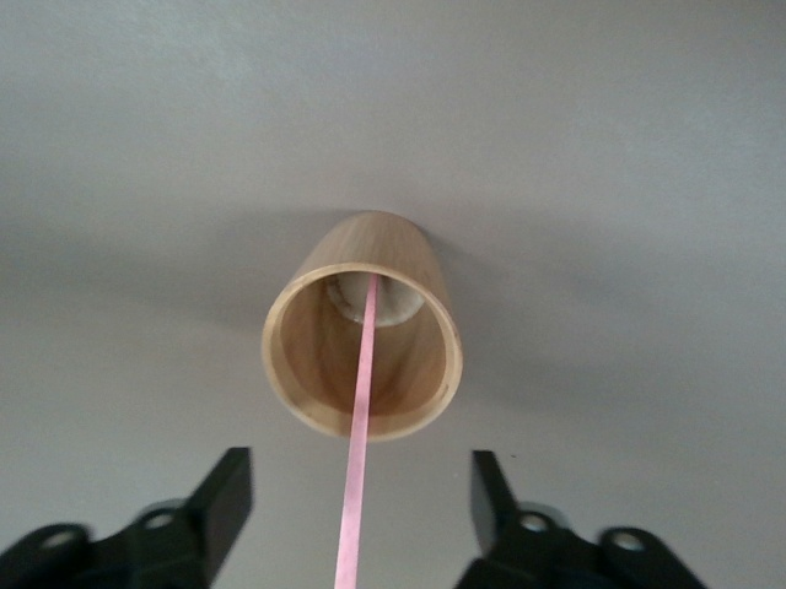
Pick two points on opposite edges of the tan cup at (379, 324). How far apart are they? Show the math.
True size ≈ 7.5 cm
Edge pixels: (263, 357), (448, 305)
Size in pixels = √((448 − 263)² + (357 − 305)²) = 192 px
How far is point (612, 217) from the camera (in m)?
0.300
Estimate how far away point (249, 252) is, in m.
0.307
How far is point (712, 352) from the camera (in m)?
0.332
